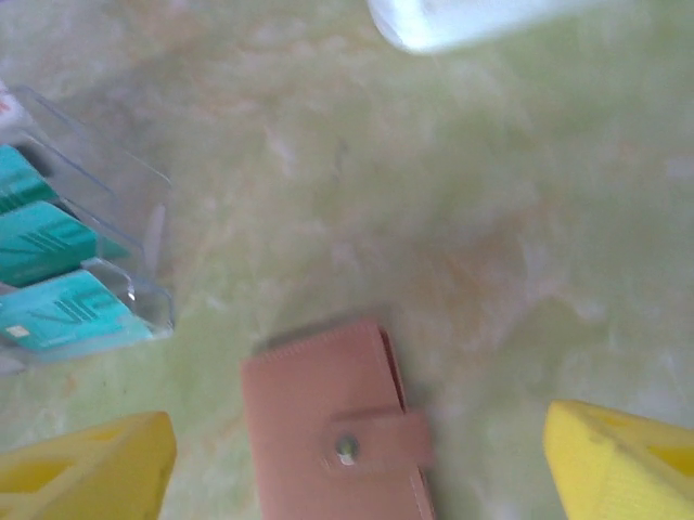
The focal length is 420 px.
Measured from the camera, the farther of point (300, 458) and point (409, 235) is point (409, 235).
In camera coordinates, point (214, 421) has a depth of 222 millimetres.
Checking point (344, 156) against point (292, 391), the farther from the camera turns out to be point (344, 156).
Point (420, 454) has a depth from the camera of 172 millimetres.
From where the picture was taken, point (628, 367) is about 173 millimetres away.
